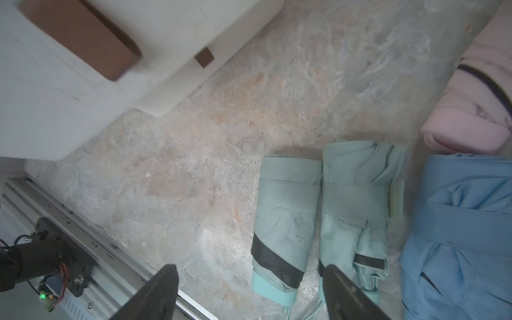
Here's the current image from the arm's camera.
<question>The mint umbrella: how wide? [centimetres]</question>
<answer>6.7 cm</answer>
